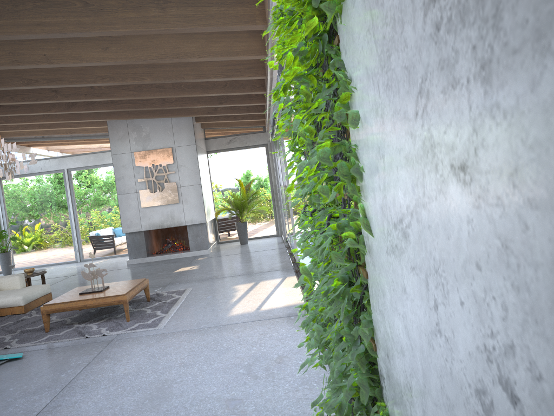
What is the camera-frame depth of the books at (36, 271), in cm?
865.6
